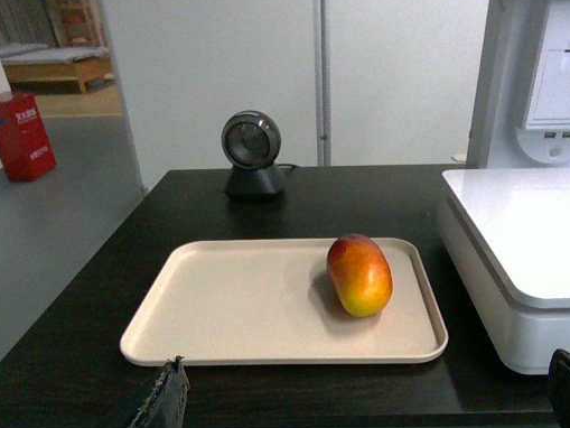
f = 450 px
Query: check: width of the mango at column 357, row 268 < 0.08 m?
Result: Yes.
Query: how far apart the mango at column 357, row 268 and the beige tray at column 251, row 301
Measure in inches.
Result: As the crow flies, the mango at column 357, row 268 to the beige tray at column 251, row 301 is 4.9 in.
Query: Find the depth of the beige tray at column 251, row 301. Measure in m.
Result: The distance between the lens and the beige tray at column 251, row 301 is 0.485 m.
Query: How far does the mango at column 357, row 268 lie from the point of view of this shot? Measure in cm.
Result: From the viewpoint of this photo, the mango at column 357, row 268 is 44.0 cm away.
